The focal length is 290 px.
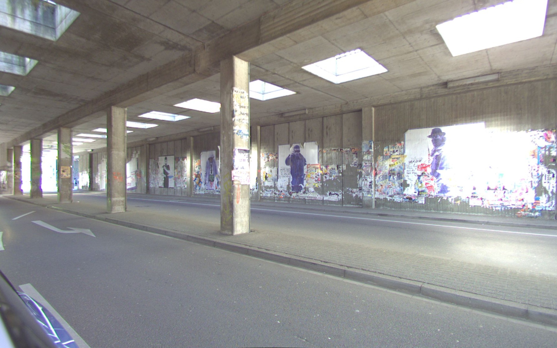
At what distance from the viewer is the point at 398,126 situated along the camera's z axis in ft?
40.4

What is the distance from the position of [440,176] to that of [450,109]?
2526 millimetres

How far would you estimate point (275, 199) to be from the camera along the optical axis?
55.1ft

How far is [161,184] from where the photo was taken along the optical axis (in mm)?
25352

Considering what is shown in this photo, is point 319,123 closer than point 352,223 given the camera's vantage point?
No

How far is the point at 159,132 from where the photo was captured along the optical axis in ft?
71.4

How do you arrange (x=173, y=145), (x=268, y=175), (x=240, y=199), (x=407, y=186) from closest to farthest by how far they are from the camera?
(x=240, y=199) → (x=407, y=186) → (x=268, y=175) → (x=173, y=145)

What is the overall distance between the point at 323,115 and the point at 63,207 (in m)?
13.6

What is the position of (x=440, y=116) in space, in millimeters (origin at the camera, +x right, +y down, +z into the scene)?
(6500, -2153, 11336)

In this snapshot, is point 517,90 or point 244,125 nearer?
point 244,125

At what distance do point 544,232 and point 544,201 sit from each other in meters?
2.66

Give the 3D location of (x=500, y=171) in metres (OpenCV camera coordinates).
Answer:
(7.91, -0.04, 10.11)

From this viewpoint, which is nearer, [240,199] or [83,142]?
[240,199]

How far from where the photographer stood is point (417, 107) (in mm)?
11835

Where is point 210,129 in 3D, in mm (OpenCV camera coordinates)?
(-4456, -2936, 20207)

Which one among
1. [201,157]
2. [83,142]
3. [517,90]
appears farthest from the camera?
[83,142]

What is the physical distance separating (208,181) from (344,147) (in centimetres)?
1079

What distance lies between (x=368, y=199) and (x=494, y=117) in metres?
5.43

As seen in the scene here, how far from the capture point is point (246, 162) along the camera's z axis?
6.88 m

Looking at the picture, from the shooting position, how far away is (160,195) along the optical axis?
83.1 feet

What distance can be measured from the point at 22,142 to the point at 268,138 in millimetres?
19926

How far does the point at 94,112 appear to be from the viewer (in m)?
12.3

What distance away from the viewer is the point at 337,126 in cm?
1429
